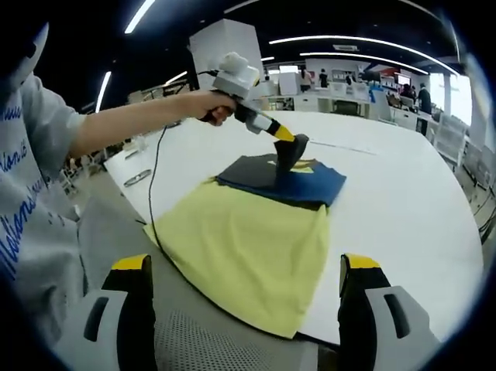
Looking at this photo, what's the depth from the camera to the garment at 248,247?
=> 26.0 centimeters.
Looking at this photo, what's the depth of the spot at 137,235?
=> 32.1 centimeters.
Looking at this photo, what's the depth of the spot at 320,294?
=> 16.8 centimeters.
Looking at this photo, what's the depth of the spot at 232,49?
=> 237.1 centimeters.
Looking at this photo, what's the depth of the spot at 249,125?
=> 26.9 centimeters.
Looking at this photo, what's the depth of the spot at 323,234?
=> 24.1 centimeters.
